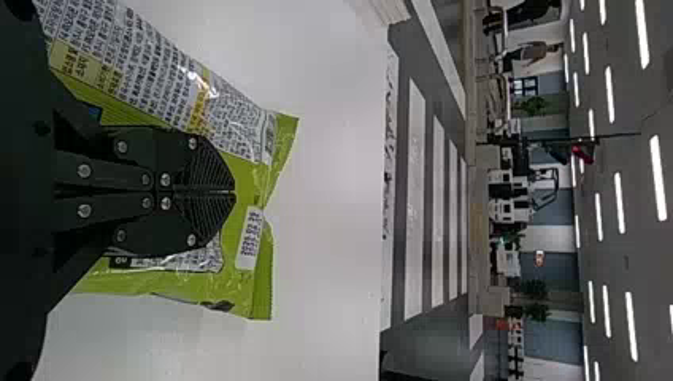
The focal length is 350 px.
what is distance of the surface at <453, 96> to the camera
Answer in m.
5.274m
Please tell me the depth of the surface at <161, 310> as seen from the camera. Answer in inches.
8.6in
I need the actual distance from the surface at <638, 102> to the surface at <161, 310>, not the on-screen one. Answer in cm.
754.2cm
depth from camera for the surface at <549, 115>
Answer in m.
13.107m
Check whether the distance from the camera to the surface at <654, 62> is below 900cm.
yes
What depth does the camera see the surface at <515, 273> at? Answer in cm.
851.7cm
